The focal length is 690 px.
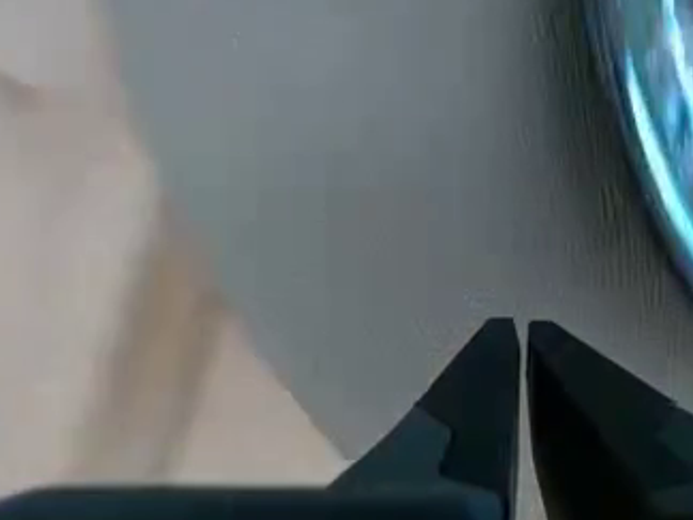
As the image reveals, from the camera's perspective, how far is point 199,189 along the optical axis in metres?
0.137

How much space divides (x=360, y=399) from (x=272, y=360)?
0.019 metres

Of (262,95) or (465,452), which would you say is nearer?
(465,452)

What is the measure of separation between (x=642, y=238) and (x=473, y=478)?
9.3 cm

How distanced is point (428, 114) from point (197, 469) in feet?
0.271

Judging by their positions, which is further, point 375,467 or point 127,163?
point 127,163

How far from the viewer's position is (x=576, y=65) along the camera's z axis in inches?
5.21

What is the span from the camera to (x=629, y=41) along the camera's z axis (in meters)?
0.130

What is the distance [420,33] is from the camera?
13.3cm

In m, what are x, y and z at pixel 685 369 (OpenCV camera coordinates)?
(0.071, 0.023, 0.137)

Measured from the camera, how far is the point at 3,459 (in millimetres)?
144

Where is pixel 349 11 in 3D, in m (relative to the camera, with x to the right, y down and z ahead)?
(0.001, -0.048, 0.133)

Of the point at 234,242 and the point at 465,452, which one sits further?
the point at 234,242

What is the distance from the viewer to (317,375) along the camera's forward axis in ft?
0.457

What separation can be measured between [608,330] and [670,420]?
0.237 ft

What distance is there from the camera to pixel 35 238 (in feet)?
0.457

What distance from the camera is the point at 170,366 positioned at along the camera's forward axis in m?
0.141

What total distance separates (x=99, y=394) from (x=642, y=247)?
111 mm

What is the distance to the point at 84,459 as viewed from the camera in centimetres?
14.3

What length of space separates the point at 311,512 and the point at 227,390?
4.26 inches

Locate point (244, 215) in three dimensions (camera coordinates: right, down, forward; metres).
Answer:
(-0.019, -0.009, 0.137)
